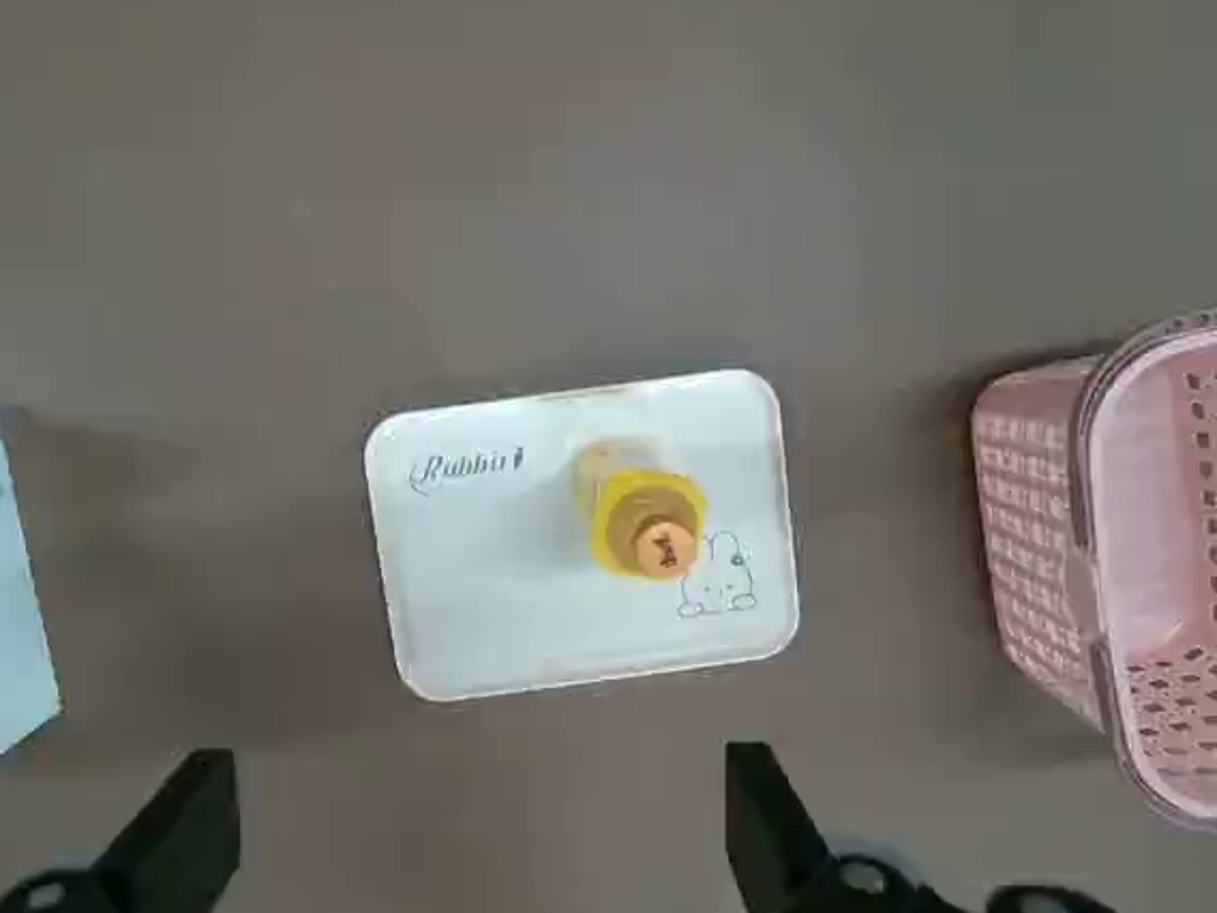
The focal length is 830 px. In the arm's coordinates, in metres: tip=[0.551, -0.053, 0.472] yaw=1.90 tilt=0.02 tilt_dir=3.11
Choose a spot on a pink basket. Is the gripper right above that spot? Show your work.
Pink basket: pixel (1095, 451)
Spot straight below the gripper: (520, 474)
Offset right in the picture ≈ 0.315 m
Offset up in the picture ≈ 0.030 m
Picture right, in the arm's axes = (cos(yaw), sin(yaw)) = (cos(1.90), sin(1.90)) = (-0.323, 0.946)
Picture up, in the arm's axes = (-sin(yaw), cos(yaw)) = (-0.946, -0.323)
Move = offset right × picture right + offset up × picture up = 0.315 × (-0.323, 0.946) + 0.030 × (-0.946, -0.323) = (-0.130, 0.288) m
Target = tip + move = (0.551, -0.053) + (-0.130, 0.288) = (0.421, 0.235) m
Length of the move = √((-0.130)² + 0.288²) = 0.316 m
Lined up (within 0.02 m)? 0.316 ≥ 0.02, so no
